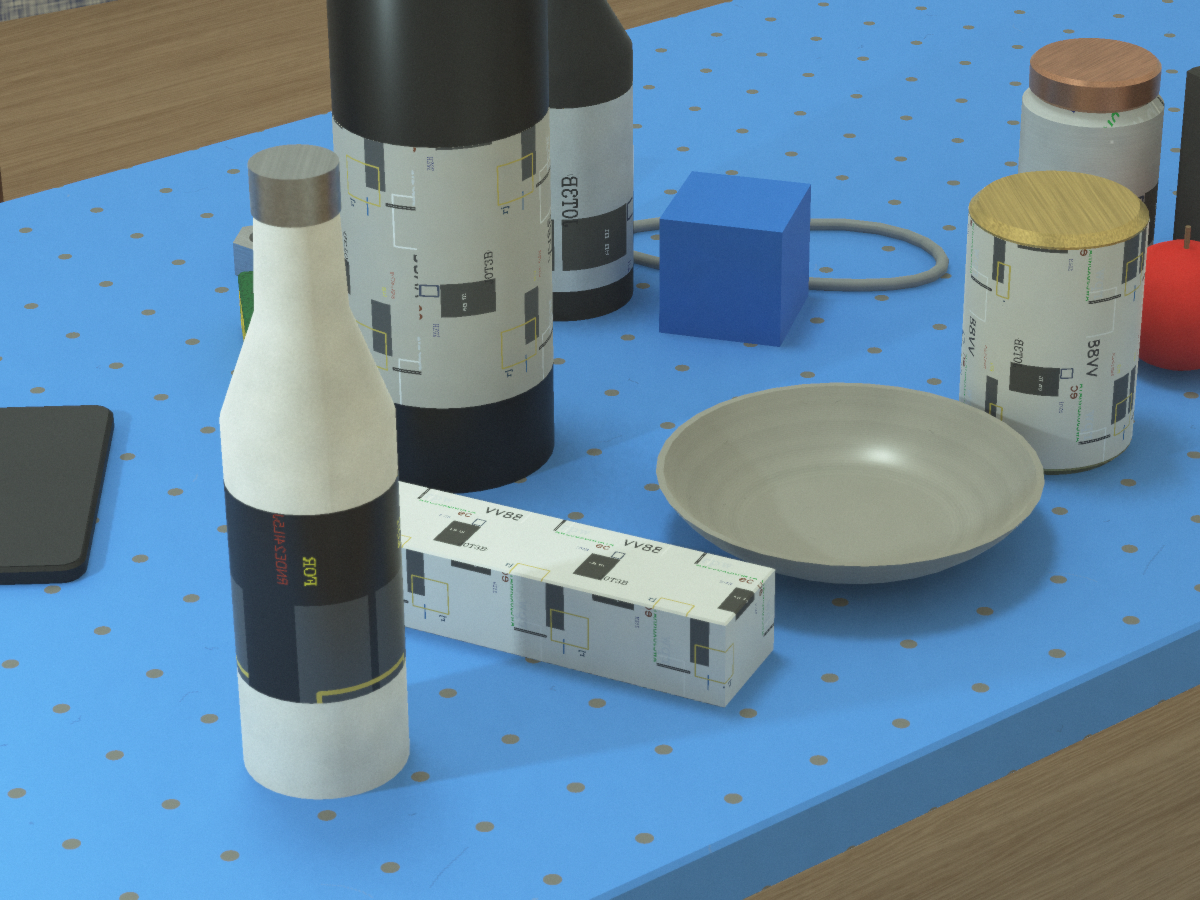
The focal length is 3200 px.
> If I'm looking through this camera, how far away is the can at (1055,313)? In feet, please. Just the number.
4.3
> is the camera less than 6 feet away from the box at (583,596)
Yes
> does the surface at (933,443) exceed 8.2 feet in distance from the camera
No
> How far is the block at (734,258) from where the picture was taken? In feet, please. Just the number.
4.7
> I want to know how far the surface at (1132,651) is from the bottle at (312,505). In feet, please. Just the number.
1.1
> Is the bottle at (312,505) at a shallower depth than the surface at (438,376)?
Yes
